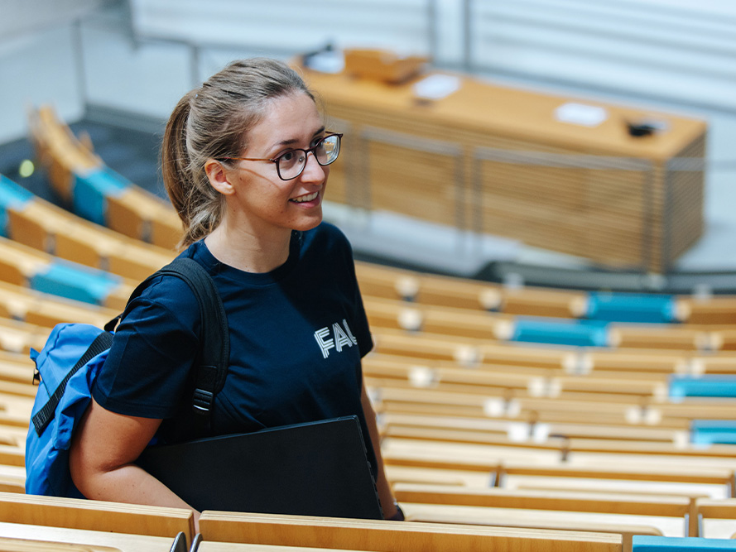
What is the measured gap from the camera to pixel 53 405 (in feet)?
5.04

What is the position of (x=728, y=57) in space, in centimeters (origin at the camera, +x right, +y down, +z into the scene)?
(390, -237, 993)

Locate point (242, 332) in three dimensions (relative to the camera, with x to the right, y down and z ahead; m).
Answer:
(-0.22, 0.10, 1.59)

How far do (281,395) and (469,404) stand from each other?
253cm

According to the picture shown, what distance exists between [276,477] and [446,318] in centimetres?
364

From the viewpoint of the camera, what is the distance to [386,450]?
10.7 ft

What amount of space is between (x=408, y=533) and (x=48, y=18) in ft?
42.2

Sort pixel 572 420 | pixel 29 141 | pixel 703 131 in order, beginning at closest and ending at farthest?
pixel 572 420, pixel 703 131, pixel 29 141

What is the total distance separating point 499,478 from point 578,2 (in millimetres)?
8997

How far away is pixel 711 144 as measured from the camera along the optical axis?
31.1ft

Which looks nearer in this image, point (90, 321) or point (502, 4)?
point (90, 321)

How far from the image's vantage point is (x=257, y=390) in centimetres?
159

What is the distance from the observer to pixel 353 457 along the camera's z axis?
161 cm

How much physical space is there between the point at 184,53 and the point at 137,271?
478 centimetres

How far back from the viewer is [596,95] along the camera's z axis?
35.4 ft

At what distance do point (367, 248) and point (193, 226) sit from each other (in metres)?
5.73

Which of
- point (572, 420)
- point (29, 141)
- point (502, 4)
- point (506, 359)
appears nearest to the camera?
point (572, 420)

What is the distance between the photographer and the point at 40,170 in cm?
808

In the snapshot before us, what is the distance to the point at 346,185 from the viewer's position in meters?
7.86

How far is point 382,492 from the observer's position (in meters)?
1.88

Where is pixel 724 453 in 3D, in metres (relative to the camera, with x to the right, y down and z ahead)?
(1.20, 0.59, 3.07)

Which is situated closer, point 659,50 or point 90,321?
point 90,321

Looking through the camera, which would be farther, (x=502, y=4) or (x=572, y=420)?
(x=502, y=4)
